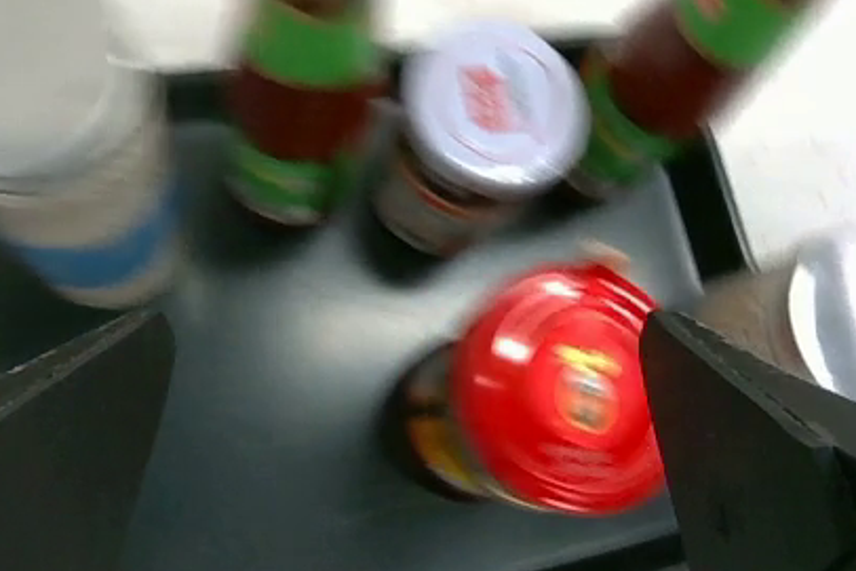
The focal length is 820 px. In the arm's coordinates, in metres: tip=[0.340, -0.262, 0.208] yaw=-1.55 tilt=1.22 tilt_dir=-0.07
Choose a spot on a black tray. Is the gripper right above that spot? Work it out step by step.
Black tray: at (277, 481)
Where the gripper would land: (301, 433)
Offset right in the image: about -0.008 m
Offset up in the image: about -0.019 m
Image right, in the arm's axes = (cos(yaw), sin(yaw)) = (cos(-1.55), sin(-1.55)) = (0.021, -1.000)
Image up, in the arm's axes = (-sin(yaw), cos(yaw)) = (1.000, 0.021)
Move = offset right * image right + offset up * image up = -0.008 * (0.021, -1.000) + (-0.019) * (1.000, 0.021) = (-0.019, 0.008) m
Goal = tip + move = (0.340, -0.262) + (-0.019, 0.008) = (0.321, -0.254) m
Length of the move = sqrt((-0.019)^2 + 0.008^2) = 0.021 m
Lined up (within 0.02 m)? 0.021 >= 0.02, so no
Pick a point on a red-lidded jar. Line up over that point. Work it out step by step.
Red-lidded jar: at (555, 388)
Where the gripper would land: (301, 433)
Offset right in the image: about 0.053 m
Offset up in the image: about 0.000 m
Image right, in the arm's axes = (cos(yaw), sin(yaw)) = (cos(-1.55), sin(-1.55)) = (0.021, -1.000)
Image up, in the arm's axes = (-sin(yaw), cos(yaw)) = (1.000, 0.021)
Move = offset right * image right + offset up * image up = 0.053 * (0.021, -1.000) + 0.000 * (1.000, 0.021) = (0.001, -0.053) m
Goal = tip + move = (0.340, -0.262) + (0.001, -0.053) = (0.341, -0.315) m
Length of the move = sqrt(0.001^2 + (-0.053)^2) = 0.053 m
Lined up to begin with (within 0.02 m)? 0.053 >= 0.02, so no
